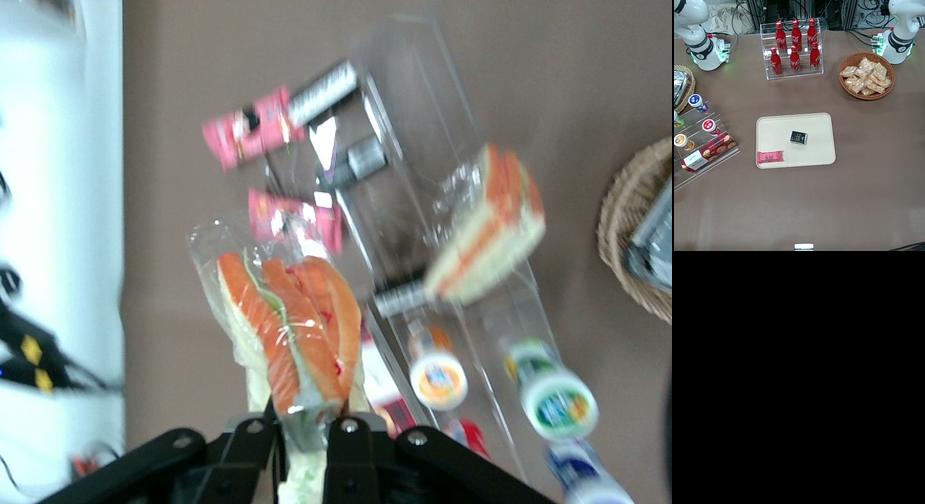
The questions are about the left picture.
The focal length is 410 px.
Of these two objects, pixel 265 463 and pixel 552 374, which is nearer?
pixel 265 463

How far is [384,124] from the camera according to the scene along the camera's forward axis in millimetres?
527

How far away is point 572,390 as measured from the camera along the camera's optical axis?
1.088 ft

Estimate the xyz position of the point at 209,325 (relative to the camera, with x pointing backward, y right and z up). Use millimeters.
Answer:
(-626, -203, -114)

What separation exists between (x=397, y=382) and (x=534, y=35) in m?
0.45

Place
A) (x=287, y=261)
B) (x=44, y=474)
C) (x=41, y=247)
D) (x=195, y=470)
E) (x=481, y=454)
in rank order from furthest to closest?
(x=44, y=474)
(x=41, y=247)
(x=481, y=454)
(x=287, y=261)
(x=195, y=470)

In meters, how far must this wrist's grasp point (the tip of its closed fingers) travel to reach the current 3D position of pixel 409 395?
0.40

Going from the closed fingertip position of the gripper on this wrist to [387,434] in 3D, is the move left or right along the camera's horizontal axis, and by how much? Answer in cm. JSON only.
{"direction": "right", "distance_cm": 2.2}

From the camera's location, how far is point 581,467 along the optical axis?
389 millimetres

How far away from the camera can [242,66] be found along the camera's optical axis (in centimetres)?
52.7

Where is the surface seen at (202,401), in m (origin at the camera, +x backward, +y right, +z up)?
(-0.661, -0.227, -0.245)

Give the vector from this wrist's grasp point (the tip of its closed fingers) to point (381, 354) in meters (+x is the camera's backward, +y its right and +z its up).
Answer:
(-0.324, 0.057, -0.067)

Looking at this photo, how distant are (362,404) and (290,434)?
0.03 metres

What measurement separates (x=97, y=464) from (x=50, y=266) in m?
0.37

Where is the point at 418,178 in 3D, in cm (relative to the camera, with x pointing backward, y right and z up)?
(-52.9, 10.2, 9.8)

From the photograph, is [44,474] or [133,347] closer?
[133,347]

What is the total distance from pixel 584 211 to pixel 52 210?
755 mm

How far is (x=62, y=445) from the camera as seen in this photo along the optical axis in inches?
28.37

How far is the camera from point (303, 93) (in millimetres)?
391

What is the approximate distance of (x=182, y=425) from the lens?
26.69 inches

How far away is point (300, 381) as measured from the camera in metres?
0.12

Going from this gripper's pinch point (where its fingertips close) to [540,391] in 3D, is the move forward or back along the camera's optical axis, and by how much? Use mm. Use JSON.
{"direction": "forward", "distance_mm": 184}

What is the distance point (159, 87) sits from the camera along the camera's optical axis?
0.55 metres

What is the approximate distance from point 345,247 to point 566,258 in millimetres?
295

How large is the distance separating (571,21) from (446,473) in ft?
1.82

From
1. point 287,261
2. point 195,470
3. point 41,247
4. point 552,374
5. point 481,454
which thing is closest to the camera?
point 195,470

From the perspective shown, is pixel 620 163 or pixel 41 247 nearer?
pixel 620 163
